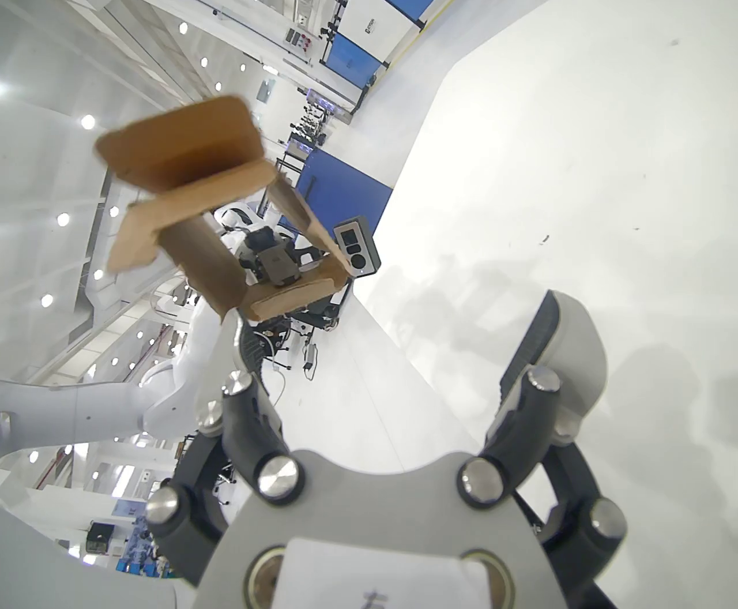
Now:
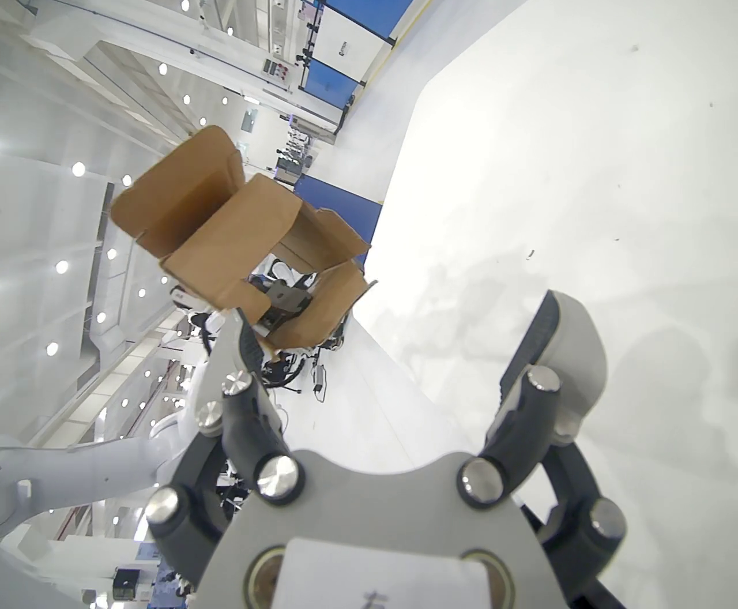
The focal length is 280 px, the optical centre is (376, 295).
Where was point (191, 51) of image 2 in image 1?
[214, 11]
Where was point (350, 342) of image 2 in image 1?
[344, 325]
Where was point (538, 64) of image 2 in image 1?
[573, 57]
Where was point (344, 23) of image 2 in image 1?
[374, 0]
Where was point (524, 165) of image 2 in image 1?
[547, 158]
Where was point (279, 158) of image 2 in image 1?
[292, 132]
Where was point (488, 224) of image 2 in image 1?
[502, 215]
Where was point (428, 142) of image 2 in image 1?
[449, 128]
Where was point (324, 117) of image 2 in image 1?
[343, 95]
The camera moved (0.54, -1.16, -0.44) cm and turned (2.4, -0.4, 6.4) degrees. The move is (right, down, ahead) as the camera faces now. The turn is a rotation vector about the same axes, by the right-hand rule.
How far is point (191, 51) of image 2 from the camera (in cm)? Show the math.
In image 1: (214, 11)
Lens distortion: too large to triangulate
Depth ≈ 394.3 cm
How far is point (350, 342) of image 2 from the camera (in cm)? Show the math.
In image 1: (344, 325)
Lens distortion: small
Without the rotation = (344, 325) rotated by (-2.4, 0.4, -6.4) degrees = (350, 340)
Shift in y = 340 - 342 = -2 px, too small to triangulate
Depth ≈ 269.6 cm
